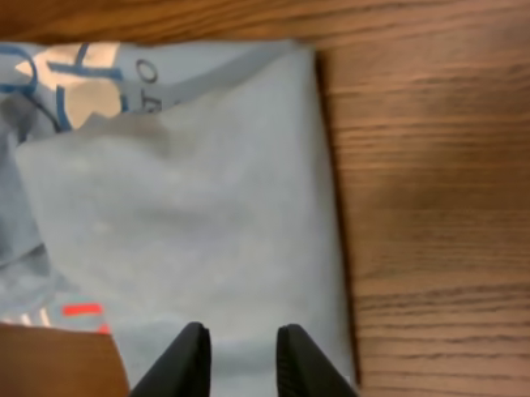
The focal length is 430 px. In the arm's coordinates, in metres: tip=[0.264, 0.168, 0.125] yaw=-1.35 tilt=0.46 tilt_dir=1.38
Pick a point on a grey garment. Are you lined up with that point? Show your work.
Grey garment: at (180, 195)
Spot straight below the gripper: (354, 201)
Error right in the picture ≈ -0.084 m
Error up in the picture ≈ 0.001 m
Picture right, in the arm's axes = (cos(yaw), sin(yaw)) = (cos(-1.35), sin(-1.35)) = (0.219, -0.976)
Picture up, in the arm's axes = (-sin(yaw), cos(yaw)) = (0.976, 0.219)
Move = error right × picture right + error up × picture up = -0.084 × (0.219, -0.976) + 0.001 × (0.976, 0.219) = (-0.017, 0.082) m
New position = tip + move = (0.264, 0.168) + (-0.017, 0.082) = (0.247, 0.250) m
Distance to move = √((-0.017)² + 0.082²) = 0.084 m
Lined up (within 0.02 m)? 0.084 ≥ 0.02, so no
